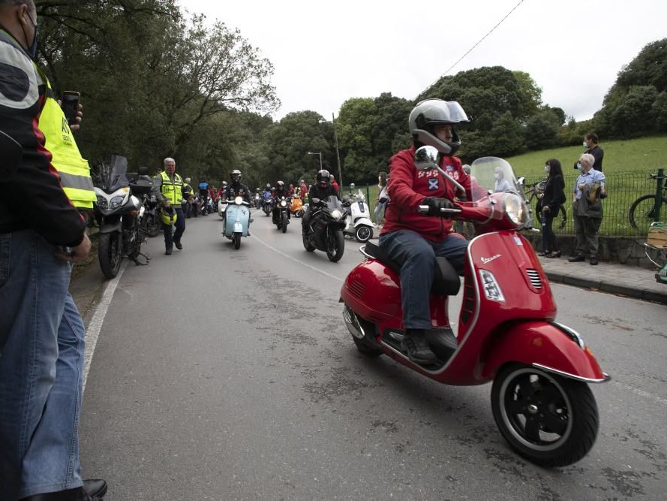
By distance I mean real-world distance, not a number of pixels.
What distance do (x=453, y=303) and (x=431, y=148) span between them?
11.2ft

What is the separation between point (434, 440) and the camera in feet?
8.45

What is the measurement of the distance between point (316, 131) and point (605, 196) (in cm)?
6621

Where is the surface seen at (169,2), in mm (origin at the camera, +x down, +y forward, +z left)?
(-6266, 10963, 4141)

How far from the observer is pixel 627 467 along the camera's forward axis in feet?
7.63

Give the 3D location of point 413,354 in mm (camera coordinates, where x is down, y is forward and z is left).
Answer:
(680, 2890, -527)

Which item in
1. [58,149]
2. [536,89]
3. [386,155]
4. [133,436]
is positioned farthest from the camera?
[536,89]

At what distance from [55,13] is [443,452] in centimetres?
1257

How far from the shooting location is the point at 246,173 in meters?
52.0

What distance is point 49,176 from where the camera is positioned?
1.58 metres

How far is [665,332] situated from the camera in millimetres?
4689

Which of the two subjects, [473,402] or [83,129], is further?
[83,129]

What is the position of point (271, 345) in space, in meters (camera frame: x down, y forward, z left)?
(0.91, 4.17, 0.59)

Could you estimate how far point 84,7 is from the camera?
9758mm

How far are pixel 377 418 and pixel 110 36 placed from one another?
1152cm

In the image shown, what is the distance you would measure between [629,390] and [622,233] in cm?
635

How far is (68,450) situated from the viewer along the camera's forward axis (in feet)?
5.76

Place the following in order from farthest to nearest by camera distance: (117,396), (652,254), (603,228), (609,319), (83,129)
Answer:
(83,129) > (603,228) > (652,254) > (609,319) > (117,396)

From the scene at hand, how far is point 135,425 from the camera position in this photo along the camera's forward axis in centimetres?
272

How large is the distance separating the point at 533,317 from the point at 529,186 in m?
9.95

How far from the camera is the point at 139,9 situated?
10.5m

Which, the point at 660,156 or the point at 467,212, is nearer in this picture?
the point at 467,212
